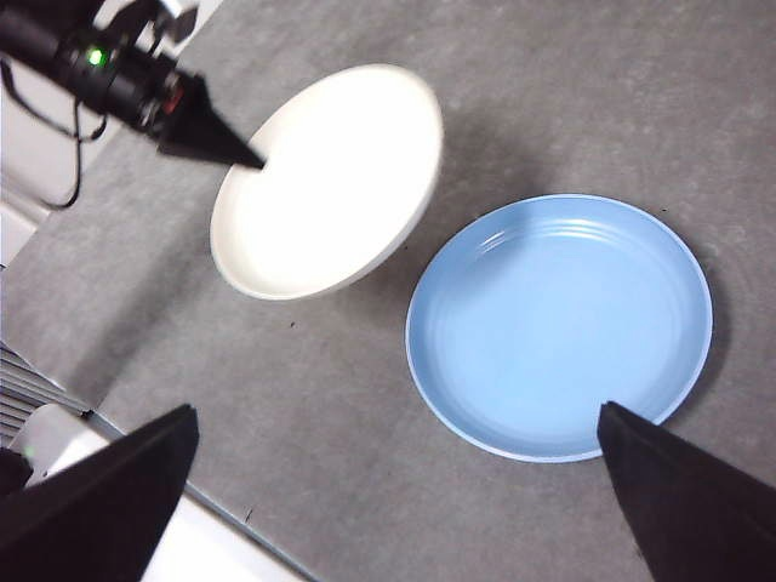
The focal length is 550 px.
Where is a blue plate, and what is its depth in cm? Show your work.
Pixel: (558, 323)
Endpoints: (422, 397), (694, 256)
Span in the image = sqrt((694 - 422)^2 + (397 - 256)^2) = 306 px
True span: about 19.6 cm
Depth = focal length * true span / span in the image = 550 * 19.6 / 306 = 35.2 cm
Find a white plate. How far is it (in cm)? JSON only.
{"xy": [327, 182], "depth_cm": 40.8}
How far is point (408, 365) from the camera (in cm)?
41.8
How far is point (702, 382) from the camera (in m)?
0.336
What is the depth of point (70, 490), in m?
0.085
